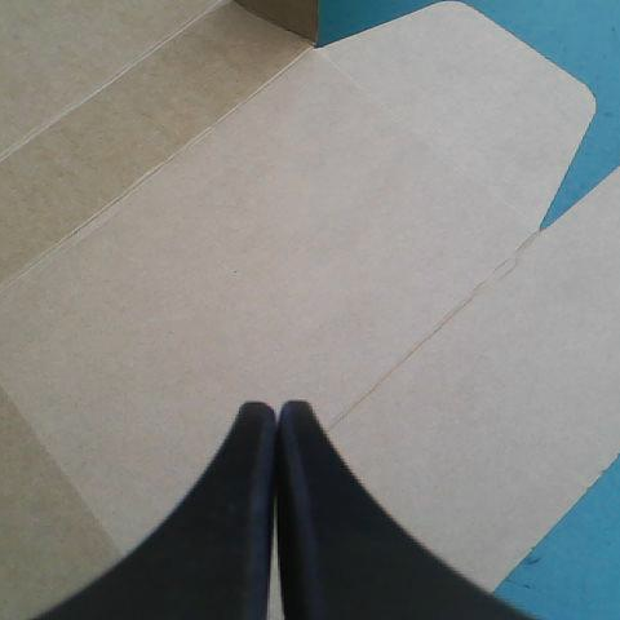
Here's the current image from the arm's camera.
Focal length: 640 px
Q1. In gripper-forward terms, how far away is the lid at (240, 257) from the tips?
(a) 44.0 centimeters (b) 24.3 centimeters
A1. b

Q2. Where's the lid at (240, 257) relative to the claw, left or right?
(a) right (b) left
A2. b

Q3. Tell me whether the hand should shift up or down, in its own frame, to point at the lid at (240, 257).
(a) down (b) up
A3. a

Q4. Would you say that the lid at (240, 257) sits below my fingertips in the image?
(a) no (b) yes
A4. a

